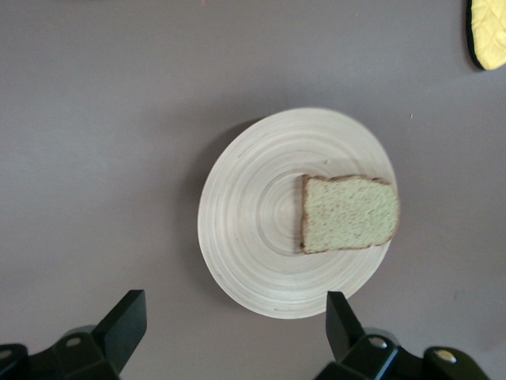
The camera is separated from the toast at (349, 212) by 44 centimetres.
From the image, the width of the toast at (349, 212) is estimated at 15 centimetres.
